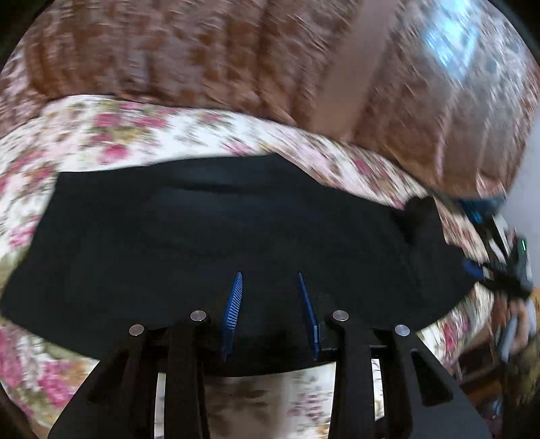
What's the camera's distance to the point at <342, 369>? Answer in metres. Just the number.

0.049

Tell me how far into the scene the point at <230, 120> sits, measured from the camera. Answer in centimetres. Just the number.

39.7

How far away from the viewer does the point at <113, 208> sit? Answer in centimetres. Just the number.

17.3

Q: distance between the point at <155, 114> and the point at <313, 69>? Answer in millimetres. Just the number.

374

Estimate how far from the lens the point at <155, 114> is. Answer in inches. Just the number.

13.5

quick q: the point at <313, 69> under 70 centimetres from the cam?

Yes.

